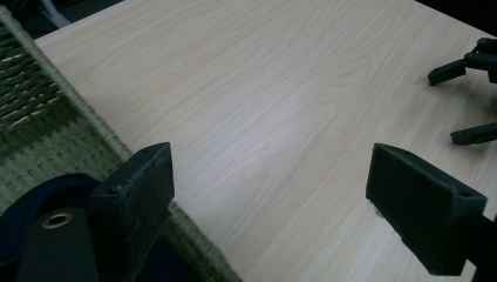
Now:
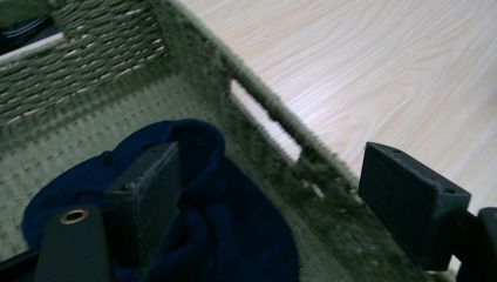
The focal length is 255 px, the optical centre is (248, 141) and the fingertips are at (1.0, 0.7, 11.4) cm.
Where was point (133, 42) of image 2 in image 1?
[21, 89]
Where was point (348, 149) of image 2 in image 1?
[269, 181]
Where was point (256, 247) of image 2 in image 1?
out of view
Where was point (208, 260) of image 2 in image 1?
out of view
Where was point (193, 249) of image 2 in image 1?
out of view
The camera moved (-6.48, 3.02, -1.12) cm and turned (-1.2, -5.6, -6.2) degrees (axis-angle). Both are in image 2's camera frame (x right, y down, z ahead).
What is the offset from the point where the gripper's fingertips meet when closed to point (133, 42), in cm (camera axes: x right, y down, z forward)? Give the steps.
Match in image 1: (21, 89)
Lens distortion: small
Without the rotation = (21, 89) rotated by (1.2, 5.6, 6.2) degrees = (68, 66)
Parallax in x = 68 - 133 = -65 px
Pixels from centre = 68 - 248 = -180 px
Depth = (focal length * move right - pixels from centre * move ahead) / parallax = (255 * (-6.48) - (-180) * (-1.12)) / (-65) = (-1652.4 - 201.6) / (-65) = -1854 / (-65) = 28.5 cm
Right of the camera ~ -13.0 cm
Down from the camera ~ -11.1 cm
From the fingertips = (right, down, depth) - fingertips = (-13.0, -11.1, 28.5) - (1.0, 0.7, 11.4) = (-14.0, -11.8, 17.1) cm
Between the fingers? no
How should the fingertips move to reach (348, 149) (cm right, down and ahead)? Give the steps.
Match in image 1: (269, 181)
Lens distortion: small
Without the rotation = (269, 181) rotated by (1.2, 5.6, 6.2) degrees = (290, 179)
Parallax in x = 290 - 348 = -58 px
Pixels from centre = 290 - 248 = 42 px
Depth = (focal length * move right - pixels from centre * move ahead) / parallax = (255 * (-6.48) - 42 * (-1.12)) / (-58) = (-1652.4 - (-47.04)) / (-58) = -1605.36 / (-58) = 27.7 cm
Right of the camera = (x - centre x) * depth / focal length = (348 - 248) * 27.7 / 255 = 10.9 cm
Down from the camera = (y - centre y) * depth / focal length = (149 - 141) * 27.7 / 255 = 0.9 cm
From the fingertips = (right, down, depth) - fingertips = (10.9, 0.9, 27.7) - (1.0, 0.7, 11.4) = (9.9, 0.2, 16.3) cm
Between the fingers? no
